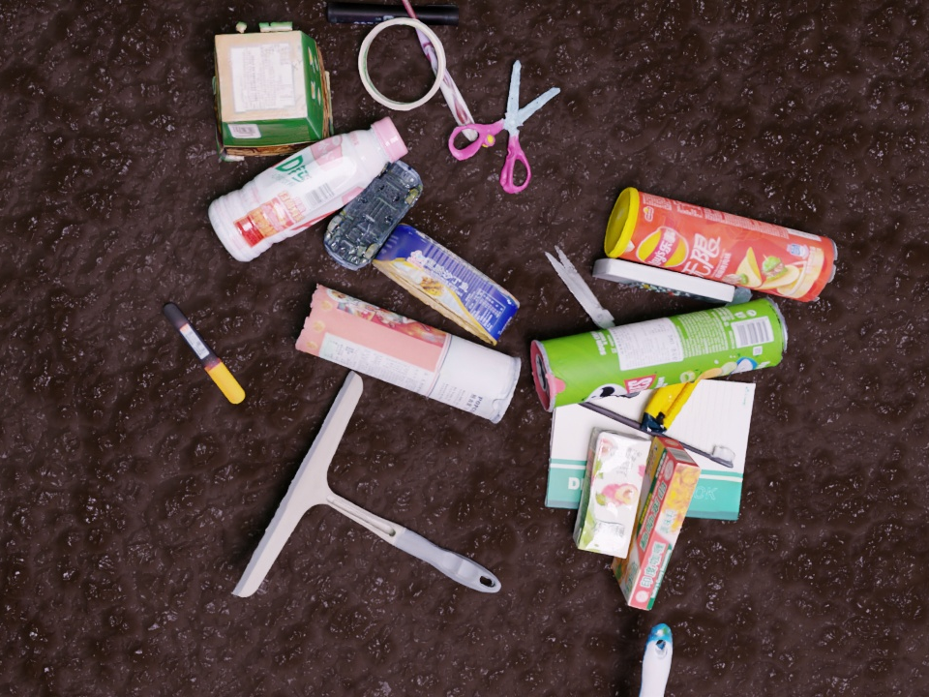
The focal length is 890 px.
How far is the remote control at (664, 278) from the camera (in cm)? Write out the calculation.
Edge pixels: (593, 265), (734, 296)
True size parallel to the image plane ≈ 14.5 cm
Size in pixels = √((734 - 593)² + (296 - 265)²) = 144 px
Distance = focal length × true size / size in pixels = 890 × 14.5 / 144 = 89.6 cm
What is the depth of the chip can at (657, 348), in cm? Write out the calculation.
Edge pixels: (533, 378), (787, 330)
True size parallel to the image plane ≈ 25.3 cm
Size in pixels = √((787 - 533)² + (378 - 330)²) = 258 px
Distance = focal length × true size / size in pixels = 890 × 25.3 / 258 = 87.3 cm
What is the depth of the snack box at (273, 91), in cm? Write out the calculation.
Edge pixels: (272, 21), (272, 156)
True size parallel to the image plane ≈ 12.7 cm
Size in pixels = 156 - 21 = 135 px
Distance = focal length × true size / size in pixels = 890 × 12.7 / 135 = 83.7 cm
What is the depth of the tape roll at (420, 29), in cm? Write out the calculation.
Edge pixels: (402, 17), (402, 111)
True size parallel to the image plane ≈ 9.2 cm
Size in pixels = 111 - 17 = 94 px
Distance = focal length × true size / size in pixels = 890 × 9.2 / 94 = 87.1 cm
